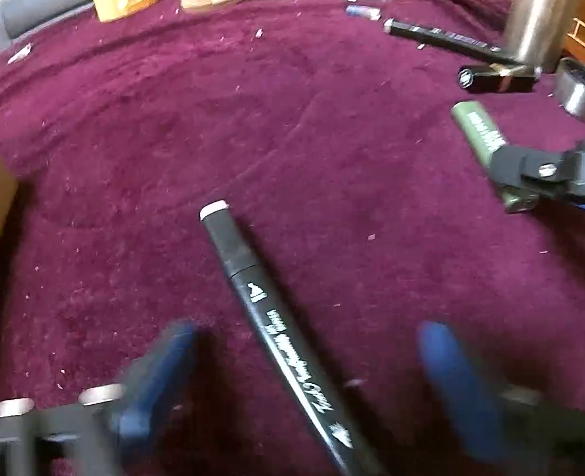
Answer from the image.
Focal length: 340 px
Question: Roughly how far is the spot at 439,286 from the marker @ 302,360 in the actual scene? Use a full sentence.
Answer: The straight-line distance between the spot at 439,286 and the marker @ 302,360 is 6.4 cm.

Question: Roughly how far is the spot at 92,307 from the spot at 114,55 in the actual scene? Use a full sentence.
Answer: The straight-line distance between the spot at 92,307 and the spot at 114,55 is 27.4 cm.

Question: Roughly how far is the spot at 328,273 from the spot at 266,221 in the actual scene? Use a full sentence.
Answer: The straight-line distance between the spot at 328,273 and the spot at 266,221 is 3.7 cm.

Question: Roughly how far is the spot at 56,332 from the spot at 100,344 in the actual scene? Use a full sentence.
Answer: The straight-line distance between the spot at 56,332 and the spot at 100,344 is 2.7 cm.

